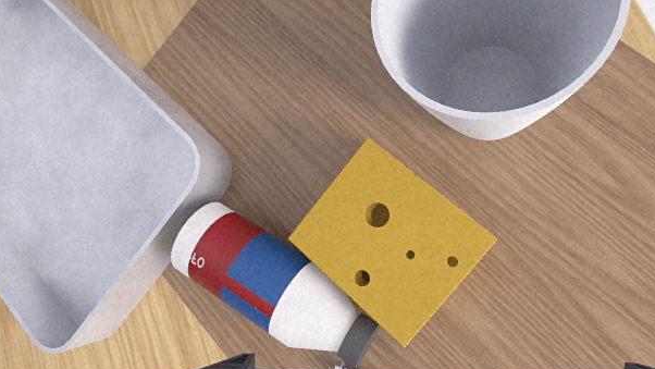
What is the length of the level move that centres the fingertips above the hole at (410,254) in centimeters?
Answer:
3.5
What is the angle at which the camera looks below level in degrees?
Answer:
71
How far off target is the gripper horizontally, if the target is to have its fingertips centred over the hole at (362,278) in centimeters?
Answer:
5.4
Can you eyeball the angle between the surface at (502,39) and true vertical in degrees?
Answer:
7
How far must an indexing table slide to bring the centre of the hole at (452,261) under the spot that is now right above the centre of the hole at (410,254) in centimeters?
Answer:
2.3
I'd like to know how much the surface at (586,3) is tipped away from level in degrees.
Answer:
84
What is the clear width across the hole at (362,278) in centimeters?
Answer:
0.9
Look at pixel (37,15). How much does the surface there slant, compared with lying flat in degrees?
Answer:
0
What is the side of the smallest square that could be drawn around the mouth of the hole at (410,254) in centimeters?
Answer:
0.5
